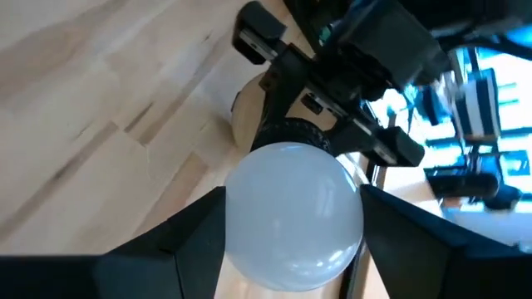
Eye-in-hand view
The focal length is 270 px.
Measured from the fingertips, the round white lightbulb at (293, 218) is 2.0 cm away.
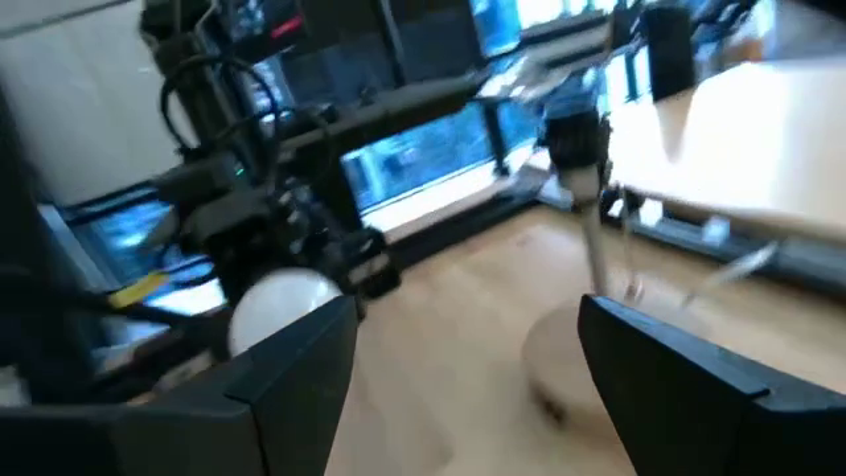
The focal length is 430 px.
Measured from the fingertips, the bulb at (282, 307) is 13.7 cm away.
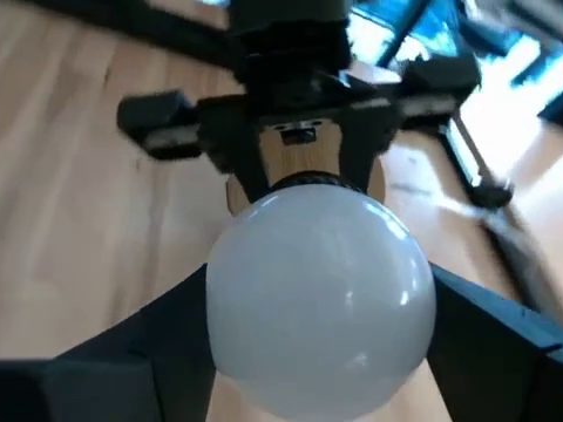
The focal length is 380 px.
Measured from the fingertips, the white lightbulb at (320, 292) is 2.8 cm away.
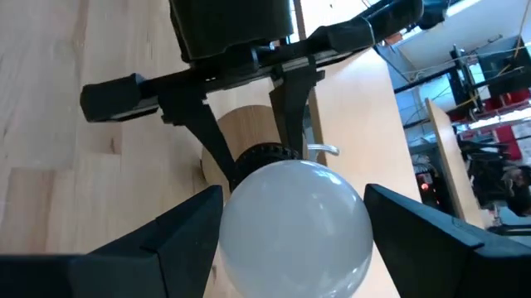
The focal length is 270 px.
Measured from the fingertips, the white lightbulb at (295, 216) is 2.1 cm away.
